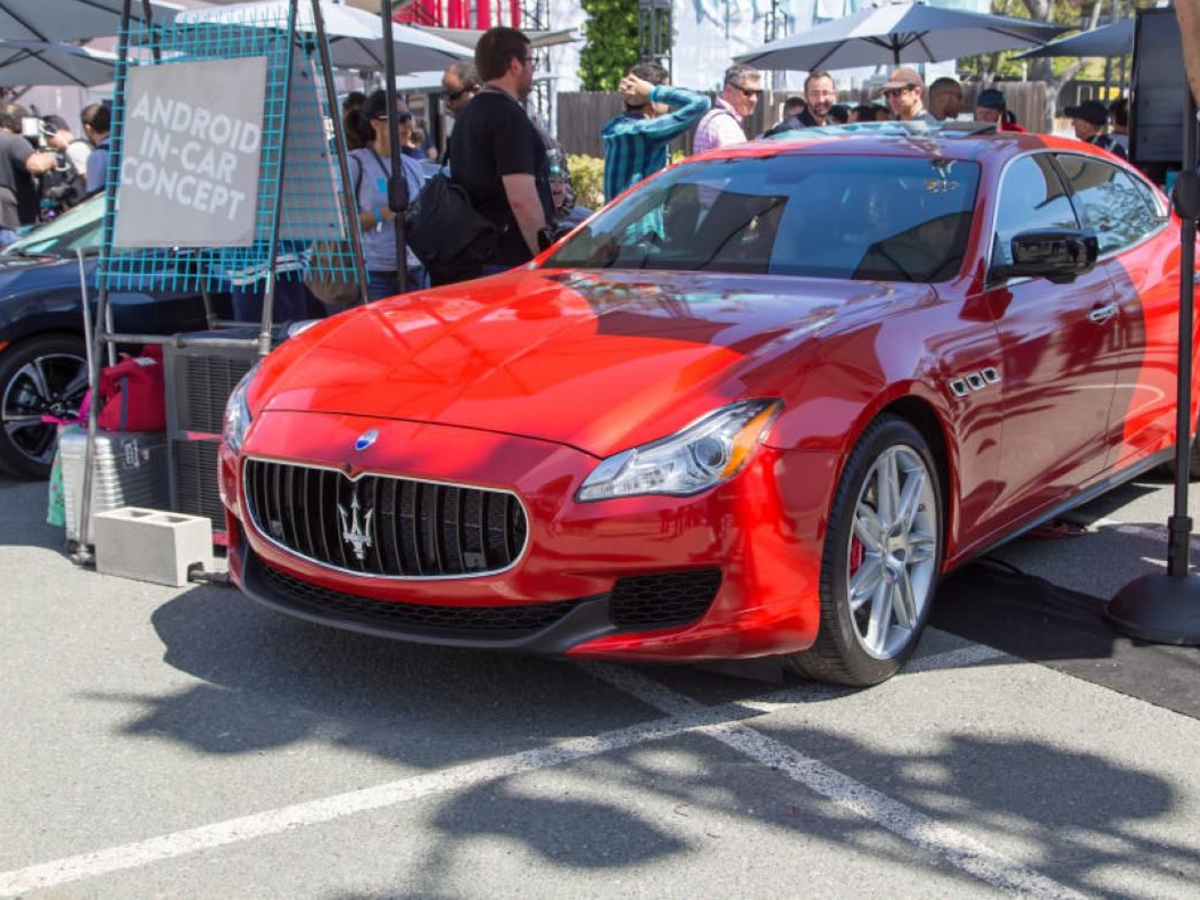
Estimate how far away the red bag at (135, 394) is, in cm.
566.4
